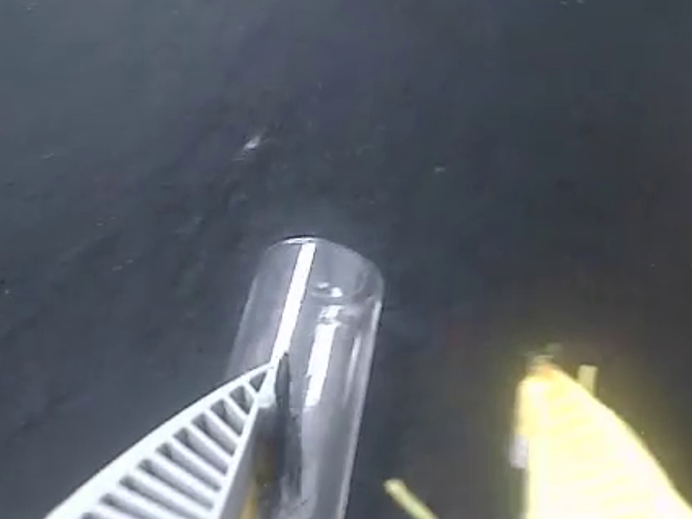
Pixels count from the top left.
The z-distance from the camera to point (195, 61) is 14.8 in.
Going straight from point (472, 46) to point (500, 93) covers 1.4 in.
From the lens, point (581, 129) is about 12.2 in away.
